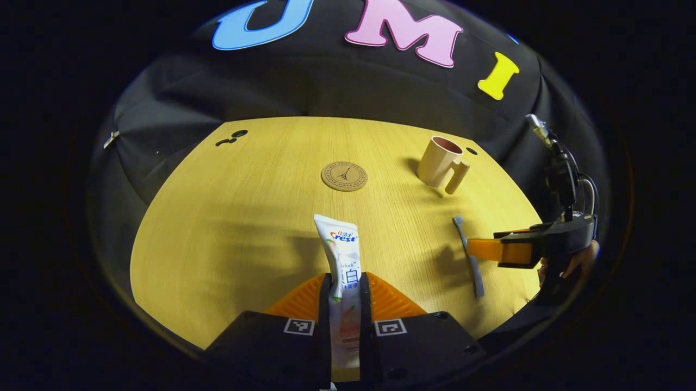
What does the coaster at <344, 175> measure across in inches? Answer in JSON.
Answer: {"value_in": 3.4}
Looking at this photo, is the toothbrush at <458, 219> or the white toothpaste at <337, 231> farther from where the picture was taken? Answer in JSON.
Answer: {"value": "toothbrush"}
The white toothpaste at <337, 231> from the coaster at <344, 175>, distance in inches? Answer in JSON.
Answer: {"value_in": 7.9}
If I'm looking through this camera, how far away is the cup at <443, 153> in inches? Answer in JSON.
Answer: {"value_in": 10.9}
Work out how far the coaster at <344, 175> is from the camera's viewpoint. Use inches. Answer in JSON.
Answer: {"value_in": 12.8}
